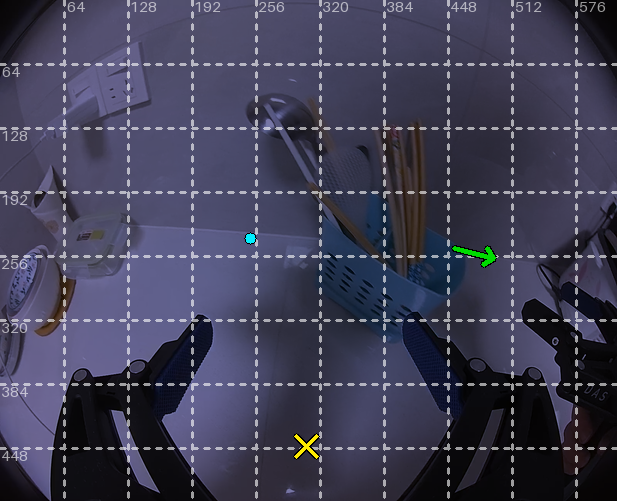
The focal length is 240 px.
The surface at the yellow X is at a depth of 0.205 m.
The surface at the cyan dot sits 0.389 m from the camera.
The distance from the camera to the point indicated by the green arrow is 0.389 m.
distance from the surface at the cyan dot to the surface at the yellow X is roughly 0.320 m
